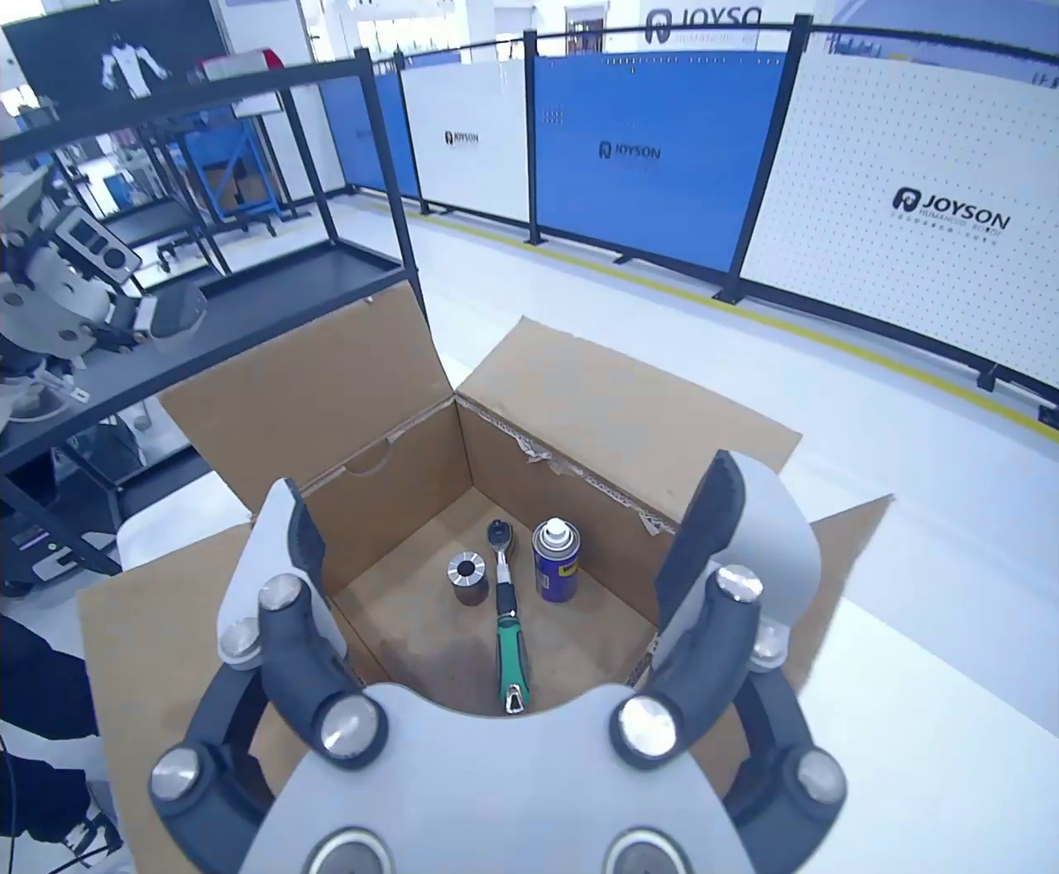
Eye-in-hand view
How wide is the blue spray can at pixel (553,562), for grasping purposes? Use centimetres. 3.9 centimetres
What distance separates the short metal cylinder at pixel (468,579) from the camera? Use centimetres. 39.1 centimetres
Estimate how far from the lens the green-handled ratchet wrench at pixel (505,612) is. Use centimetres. 39.4 centimetres
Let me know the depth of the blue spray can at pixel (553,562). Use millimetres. 352 millimetres
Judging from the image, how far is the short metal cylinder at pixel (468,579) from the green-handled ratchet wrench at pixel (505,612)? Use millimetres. 50 millimetres
